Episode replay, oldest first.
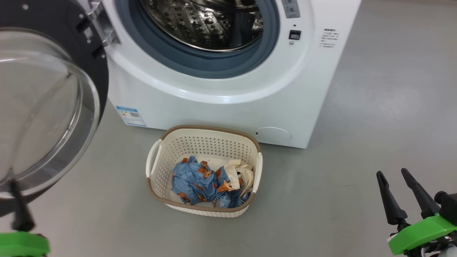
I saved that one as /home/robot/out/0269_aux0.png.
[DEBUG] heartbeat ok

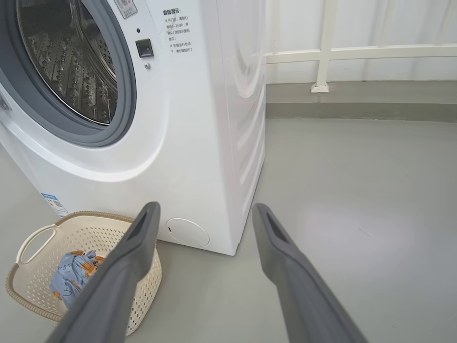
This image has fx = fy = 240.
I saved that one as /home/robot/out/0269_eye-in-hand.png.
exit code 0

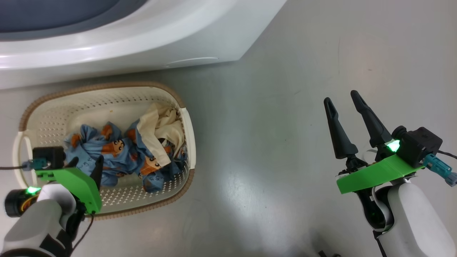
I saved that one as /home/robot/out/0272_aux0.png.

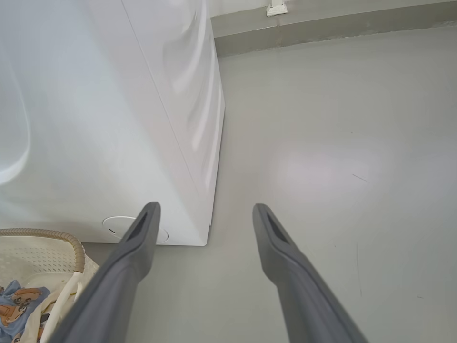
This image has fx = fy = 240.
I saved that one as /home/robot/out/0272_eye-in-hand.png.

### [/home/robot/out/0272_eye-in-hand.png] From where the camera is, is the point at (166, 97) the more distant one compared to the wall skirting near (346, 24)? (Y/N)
N.

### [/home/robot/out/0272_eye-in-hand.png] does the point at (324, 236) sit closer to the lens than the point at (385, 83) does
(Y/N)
Y.

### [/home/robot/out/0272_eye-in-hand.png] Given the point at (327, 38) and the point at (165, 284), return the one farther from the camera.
The point at (327, 38), by depth.

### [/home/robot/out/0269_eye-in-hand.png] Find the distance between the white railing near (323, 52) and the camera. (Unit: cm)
It's 99.5 cm away.

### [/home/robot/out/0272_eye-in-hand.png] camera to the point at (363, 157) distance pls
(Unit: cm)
That's 49.6 cm.

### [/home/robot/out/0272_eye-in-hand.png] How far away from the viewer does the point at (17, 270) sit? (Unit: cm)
About 38.9 cm.

